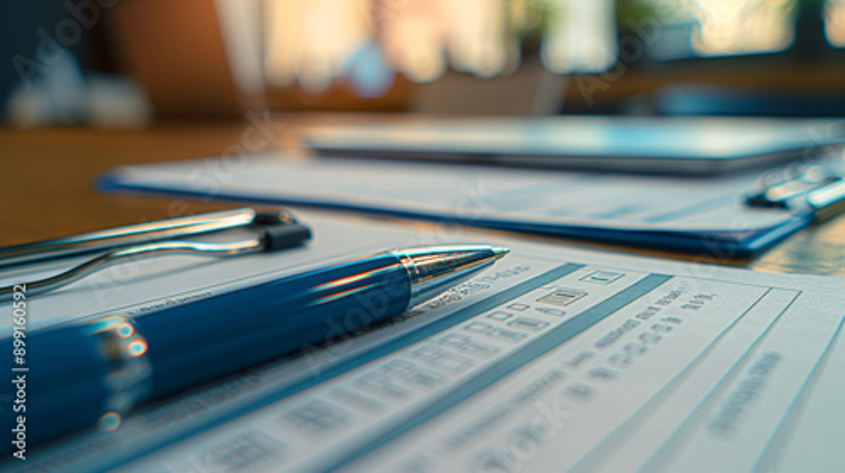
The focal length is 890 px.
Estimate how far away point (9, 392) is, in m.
0.12
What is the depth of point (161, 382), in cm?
13.5
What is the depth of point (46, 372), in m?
0.13
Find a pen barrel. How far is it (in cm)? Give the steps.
Pixel: (271, 321)
Edges: (149, 358), (409, 281)
Span in pixels = √((409 - 149)² + (358 - 281)²) = 271 px
Actual span ≈ 4.5 cm
Distance = focal length · actual span / span in pixels = 890 · 4.5 / 271 = 14.8 cm
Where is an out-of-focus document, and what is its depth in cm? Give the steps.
Pixel: (492, 196)
Edges: (107, 176), (806, 222)
Span in pixels = √((806 - 107)² + (222 - 176)²) = 701 px
Actual span ≈ 22.2 cm
Distance = focal length · actual span / span in pixels = 890 · 22.2 / 701 = 28.2 cm
